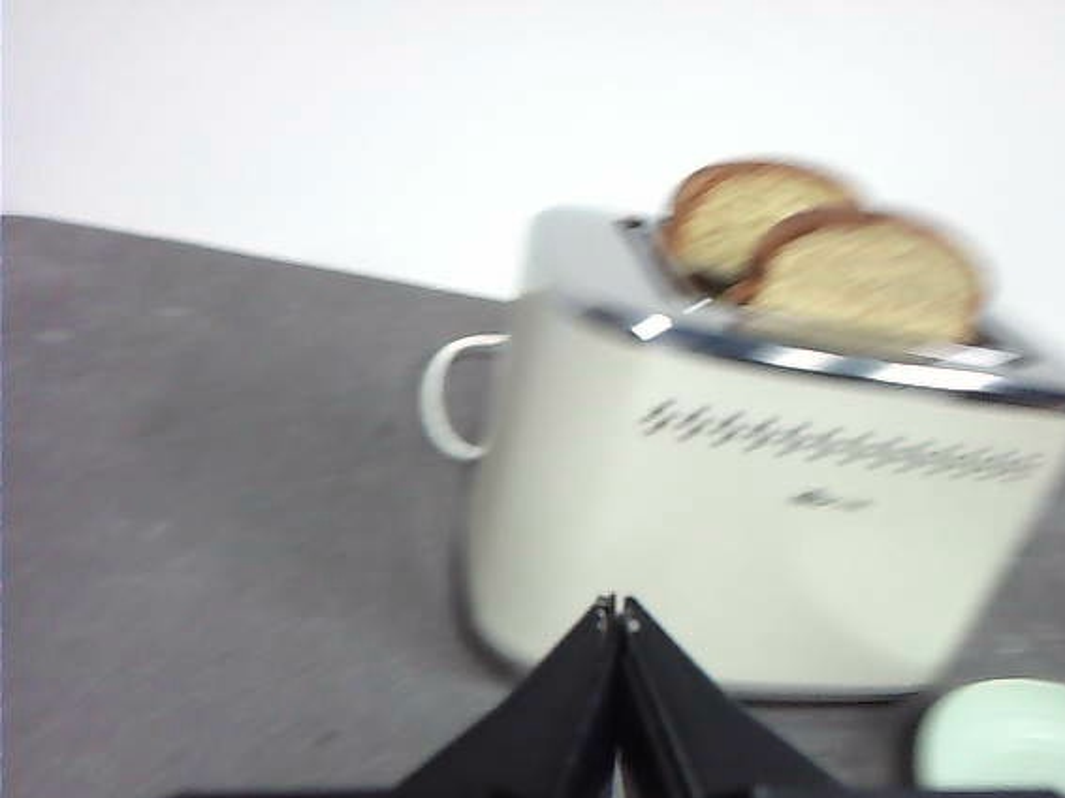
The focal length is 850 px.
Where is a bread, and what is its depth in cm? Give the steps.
Location: (862, 285)
Edge pixels: (754, 254), (981, 290)
Apparent size = √((981 - 754)² + (290 - 254)²) = 230 px
Real size ≈ 9.3 cm
Depth = focal length × real size / apparent size = 850 × 9.3 / 230 = 34.4 cm
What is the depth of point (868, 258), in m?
0.329
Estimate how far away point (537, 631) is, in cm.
37.4
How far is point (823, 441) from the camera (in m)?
0.331
